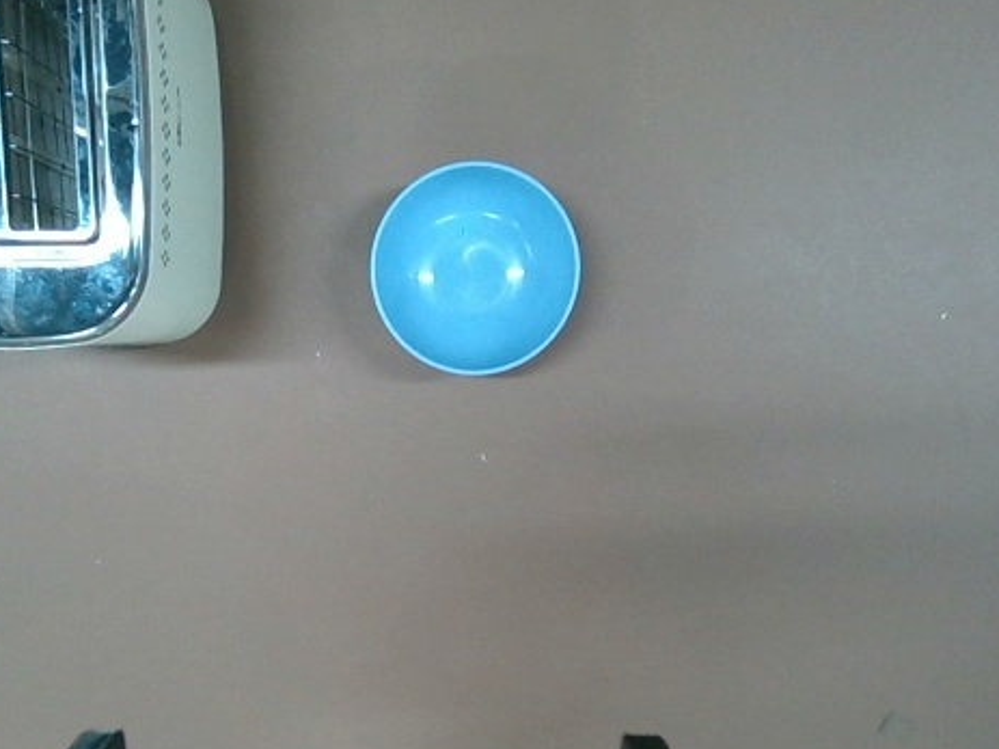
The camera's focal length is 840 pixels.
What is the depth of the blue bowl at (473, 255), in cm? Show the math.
Actual size: about 13.6 cm
Edge pixels: (475, 162), (475, 374)
Apparent size = 374 - 162 = 212 px
Depth = focal length * actual size / apparent size = 840 * 13.6 / 212 = 53.9 cm
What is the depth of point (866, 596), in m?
0.62
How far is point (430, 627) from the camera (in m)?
0.63
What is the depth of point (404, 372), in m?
0.60
